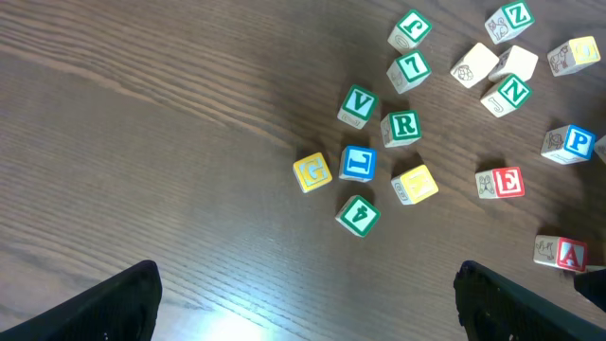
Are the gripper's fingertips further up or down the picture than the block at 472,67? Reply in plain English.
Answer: In the picture, the gripper's fingertips appear further down.
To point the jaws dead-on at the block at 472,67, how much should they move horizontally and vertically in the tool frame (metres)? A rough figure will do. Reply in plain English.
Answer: Move the gripper 0.18 metres to the right and 0.03 metres up.
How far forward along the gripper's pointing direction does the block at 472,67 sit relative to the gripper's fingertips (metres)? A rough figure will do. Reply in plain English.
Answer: 0.27 metres along the approach axis.
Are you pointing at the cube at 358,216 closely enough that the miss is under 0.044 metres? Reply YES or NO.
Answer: NO
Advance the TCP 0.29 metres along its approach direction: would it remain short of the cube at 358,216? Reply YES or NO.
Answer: NO
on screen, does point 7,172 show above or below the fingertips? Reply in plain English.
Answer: In the picture, point 7,172 is above the fingertips.
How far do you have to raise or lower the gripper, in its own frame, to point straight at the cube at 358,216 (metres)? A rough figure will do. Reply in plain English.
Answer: For the arm to point straight at the cube at 358,216, its up/down shift in the gripper's frame is 0.10 metres down.
